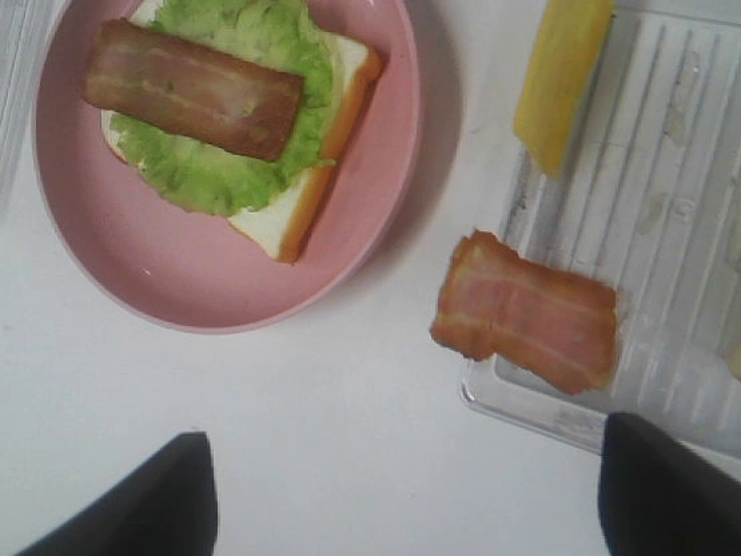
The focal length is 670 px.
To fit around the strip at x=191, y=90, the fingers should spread 4.1 cm.
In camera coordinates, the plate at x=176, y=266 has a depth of 34.2 cm.
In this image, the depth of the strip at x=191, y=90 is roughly 31.1 cm.
